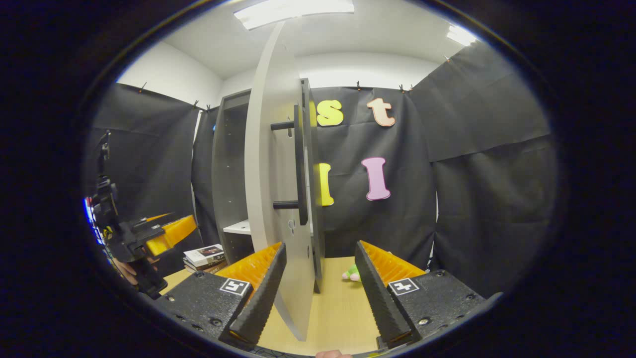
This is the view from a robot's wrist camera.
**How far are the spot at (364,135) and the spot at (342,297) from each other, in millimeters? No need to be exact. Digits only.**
1031

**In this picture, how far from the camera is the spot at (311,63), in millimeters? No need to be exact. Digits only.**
1128

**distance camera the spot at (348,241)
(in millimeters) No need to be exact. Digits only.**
964

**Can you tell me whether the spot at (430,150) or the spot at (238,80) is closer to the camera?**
spot at (430,150)

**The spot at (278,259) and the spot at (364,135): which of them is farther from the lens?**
spot at (364,135)

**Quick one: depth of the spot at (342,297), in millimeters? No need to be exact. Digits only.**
504

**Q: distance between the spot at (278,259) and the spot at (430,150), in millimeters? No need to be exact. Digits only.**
1122

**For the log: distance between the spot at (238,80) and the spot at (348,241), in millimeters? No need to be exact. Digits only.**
2139

